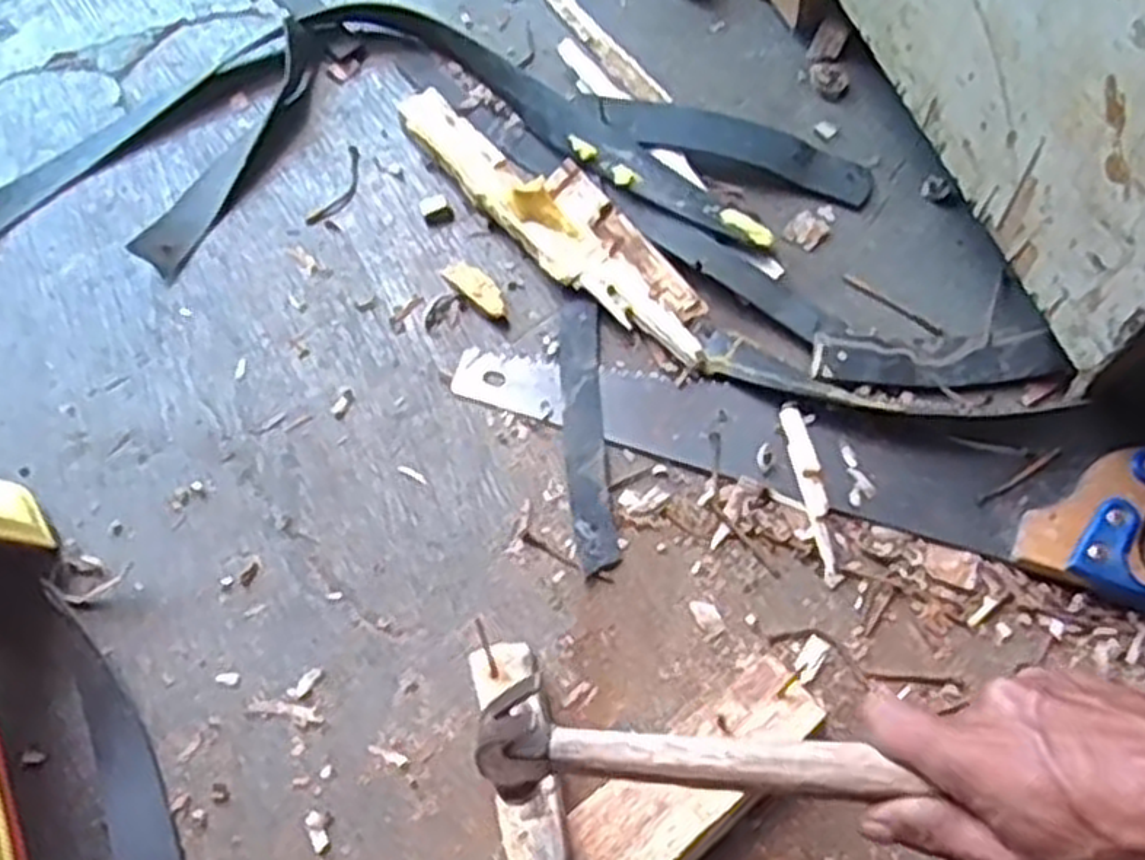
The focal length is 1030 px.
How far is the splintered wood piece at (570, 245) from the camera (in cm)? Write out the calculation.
Edge pixels: (425, 90), (706, 357)
Actual span: about 26.1 cm
Apparent span = sqrt((706 - 425)^2 + (357 - 90)^2) = 388 px
Distance from the camera = focal length * actual span / apparent span = 1030 * 26.1 / 388 = 69.3 cm
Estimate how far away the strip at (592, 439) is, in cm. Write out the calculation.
Edge pixels: (573, 301), (599, 572)
Actual span: about 17.3 cm
Apparent span = sqrt((599 - 573)^2 + (572 - 301)^2) = 272 px
Distance from the camera = focal length * actual span / apparent span = 1030 * 17.3 / 272 = 65.5 cm
